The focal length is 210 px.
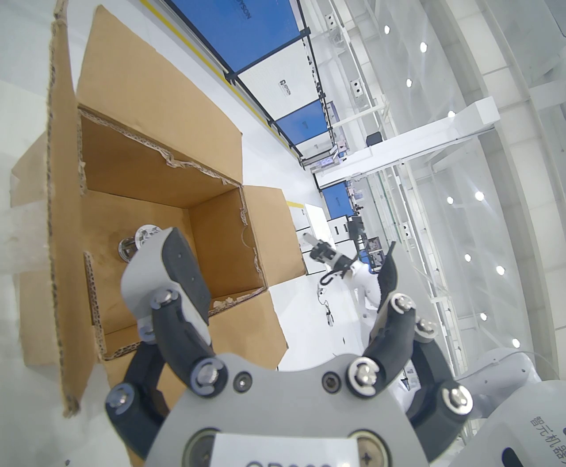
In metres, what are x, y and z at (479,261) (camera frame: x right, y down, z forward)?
(5.293, 0.769, 5.611)

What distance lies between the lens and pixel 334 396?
5.6cm

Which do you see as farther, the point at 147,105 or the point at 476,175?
the point at 476,175

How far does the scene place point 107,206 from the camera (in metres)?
0.33

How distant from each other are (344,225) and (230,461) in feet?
10.43

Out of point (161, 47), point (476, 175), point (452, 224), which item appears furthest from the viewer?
point (452, 224)

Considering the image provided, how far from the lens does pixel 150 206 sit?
1.337 ft

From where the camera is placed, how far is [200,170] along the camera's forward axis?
0.35 metres

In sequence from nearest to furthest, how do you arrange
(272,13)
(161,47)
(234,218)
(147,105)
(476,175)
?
(147,105) < (234,218) < (161,47) < (272,13) < (476,175)

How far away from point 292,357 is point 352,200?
17.461 feet

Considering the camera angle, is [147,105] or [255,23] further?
[255,23]

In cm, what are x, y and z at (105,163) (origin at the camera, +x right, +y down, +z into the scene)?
(-24.2, -9.2, 26.6)

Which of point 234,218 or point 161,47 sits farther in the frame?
point 161,47

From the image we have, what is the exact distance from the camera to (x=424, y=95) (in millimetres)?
5497

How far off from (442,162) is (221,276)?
7.39m

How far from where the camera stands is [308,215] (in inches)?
66.94

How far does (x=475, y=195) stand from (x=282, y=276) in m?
6.74

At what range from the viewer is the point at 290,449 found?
0.05 metres

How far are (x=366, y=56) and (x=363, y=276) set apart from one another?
7.64 m

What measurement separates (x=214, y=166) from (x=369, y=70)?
7.53m

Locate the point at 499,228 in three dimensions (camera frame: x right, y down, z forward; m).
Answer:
(5.043, -0.123, 4.763)

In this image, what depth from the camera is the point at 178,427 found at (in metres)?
0.05

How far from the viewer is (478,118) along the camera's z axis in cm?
397.9
